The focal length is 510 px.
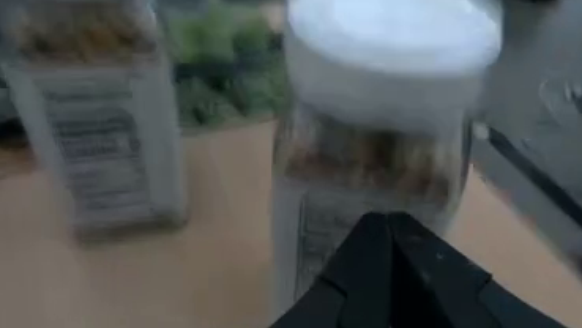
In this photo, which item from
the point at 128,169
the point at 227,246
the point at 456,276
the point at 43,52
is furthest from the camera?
the point at 227,246

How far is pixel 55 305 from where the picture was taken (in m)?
0.173

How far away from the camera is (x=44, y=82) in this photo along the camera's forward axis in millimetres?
144

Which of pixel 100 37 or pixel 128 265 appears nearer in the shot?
pixel 100 37

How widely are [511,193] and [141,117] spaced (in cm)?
155.5

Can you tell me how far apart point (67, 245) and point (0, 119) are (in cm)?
30.7

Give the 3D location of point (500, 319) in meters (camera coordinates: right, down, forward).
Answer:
(0.026, 0.019, 0.061)

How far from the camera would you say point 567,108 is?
186.8 centimetres

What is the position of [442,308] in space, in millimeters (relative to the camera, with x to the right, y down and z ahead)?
(20, 19, 65)

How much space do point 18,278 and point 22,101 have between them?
0.217 ft

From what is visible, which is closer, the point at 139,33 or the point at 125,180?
the point at 139,33

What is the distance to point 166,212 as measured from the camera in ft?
0.610

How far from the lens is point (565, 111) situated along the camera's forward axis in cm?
185.9

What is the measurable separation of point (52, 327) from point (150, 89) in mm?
80

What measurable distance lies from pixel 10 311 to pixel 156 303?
4.5cm

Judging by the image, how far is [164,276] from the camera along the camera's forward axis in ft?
0.594

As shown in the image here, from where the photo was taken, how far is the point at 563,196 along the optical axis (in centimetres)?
151.7

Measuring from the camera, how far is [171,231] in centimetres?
19.4

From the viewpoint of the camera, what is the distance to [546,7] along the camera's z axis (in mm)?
2567

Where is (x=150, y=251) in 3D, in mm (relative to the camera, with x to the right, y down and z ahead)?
(-49, 31, 188)

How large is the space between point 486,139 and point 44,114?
1.743 metres

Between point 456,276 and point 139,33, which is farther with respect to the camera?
point 139,33

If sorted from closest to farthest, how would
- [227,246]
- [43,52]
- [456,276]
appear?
1. [456,276]
2. [43,52]
3. [227,246]
